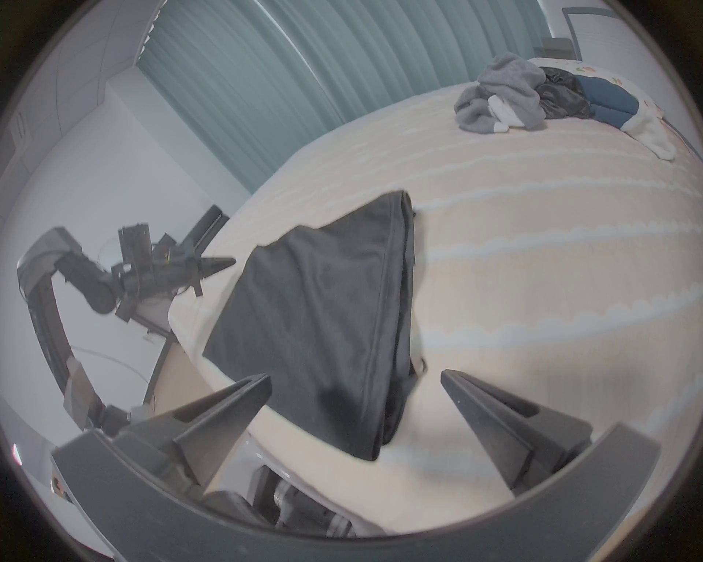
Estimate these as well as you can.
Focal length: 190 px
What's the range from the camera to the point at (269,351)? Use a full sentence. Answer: From where the picture was taken, the point at (269,351) is about 17.9 cm away.
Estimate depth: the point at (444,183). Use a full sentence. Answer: The point at (444,183) lies at roughly 20.7 cm from the camera.
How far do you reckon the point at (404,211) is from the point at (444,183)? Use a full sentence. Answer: Measured in 3D, the distance from the point at (404,211) to the point at (444,183) is 8.6 cm.
